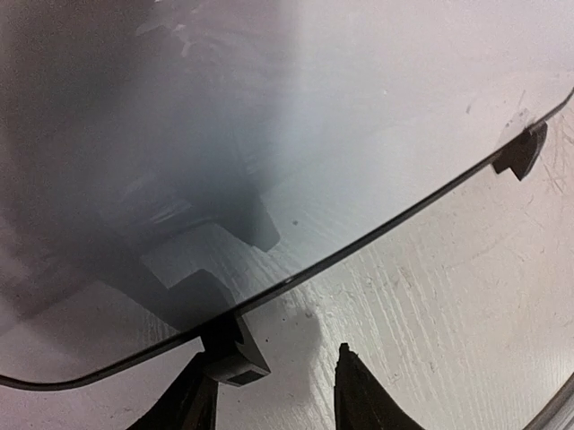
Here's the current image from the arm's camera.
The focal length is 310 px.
Is the spot at pixel (363, 399) farther from the camera than the spot at pixel (423, 262)?
A: Yes
B: No
Answer: B
Depth estimate for the spot at pixel (378, 346), please.
A: 23 cm
B: 16 cm
C: 11 cm
Answer: C
What's the distance to the spot at pixel (513, 319) from the camera position?
A: 20 cm
B: 13 cm
Answer: B
what is distance of the spot at pixel (341, 256) to the camera
A: 7 cm
B: 12 cm
Answer: B
Give the depth of the spot at pixel (347, 344) relative to the camera.
A: 6 cm
B: 21 cm
C: 11 cm
Answer: C
From the camera's point of view, is the spot at pixel (505, 226) more than 20 cm away?
A: No
B: Yes
Answer: A
